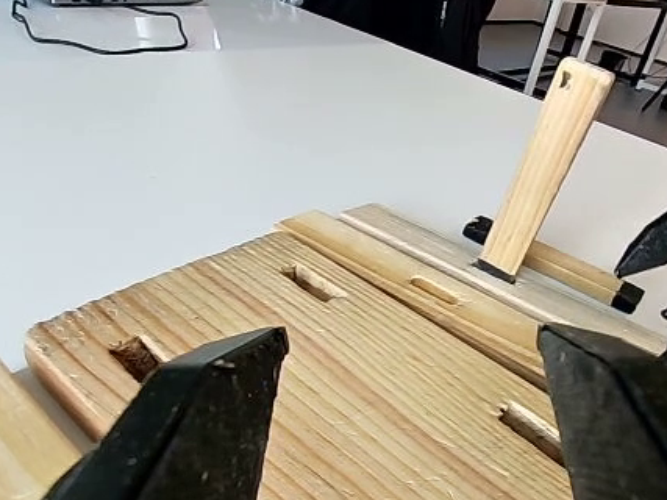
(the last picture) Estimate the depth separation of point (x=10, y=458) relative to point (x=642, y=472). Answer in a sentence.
Depth difference is 10.3 cm.

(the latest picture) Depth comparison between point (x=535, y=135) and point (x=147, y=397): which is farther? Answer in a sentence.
The farther one is point (x=535, y=135).

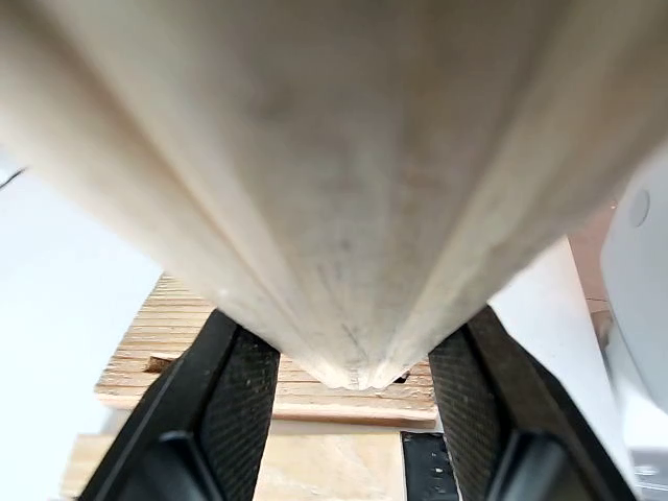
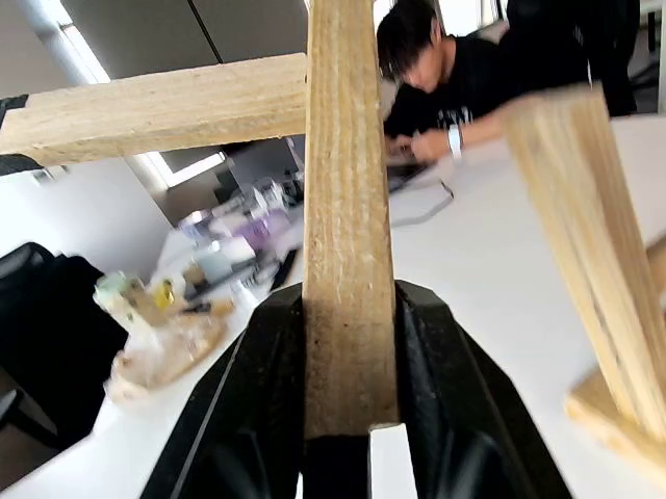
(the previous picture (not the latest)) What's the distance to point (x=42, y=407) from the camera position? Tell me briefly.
Around 24.3 cm.

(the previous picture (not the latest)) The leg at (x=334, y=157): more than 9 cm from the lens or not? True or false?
false

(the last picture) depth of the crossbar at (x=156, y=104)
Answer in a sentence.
It's roughly 11.8 cm from the lens.

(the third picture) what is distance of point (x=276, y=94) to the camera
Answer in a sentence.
It's 11.5 cm away.

